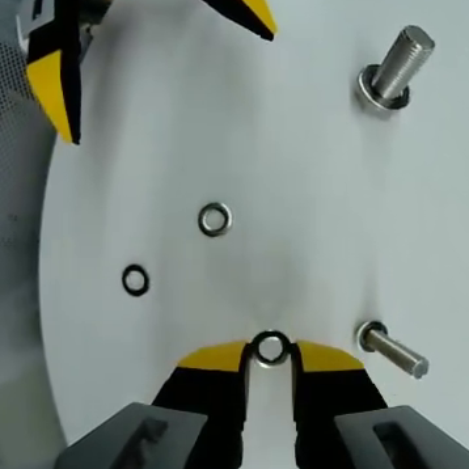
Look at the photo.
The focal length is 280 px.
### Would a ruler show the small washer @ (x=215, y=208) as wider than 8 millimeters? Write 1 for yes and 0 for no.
1

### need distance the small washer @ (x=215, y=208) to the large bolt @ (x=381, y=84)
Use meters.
0.12 meters

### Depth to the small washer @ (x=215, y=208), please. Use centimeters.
15 centimeters

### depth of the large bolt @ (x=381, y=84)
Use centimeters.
14 centimeters

